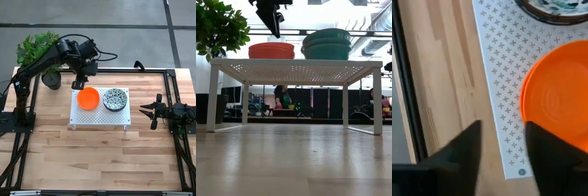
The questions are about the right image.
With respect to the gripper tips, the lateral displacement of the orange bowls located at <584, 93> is 10.0 cm to the right.
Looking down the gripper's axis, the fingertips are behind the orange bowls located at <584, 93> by 9.9 cm.
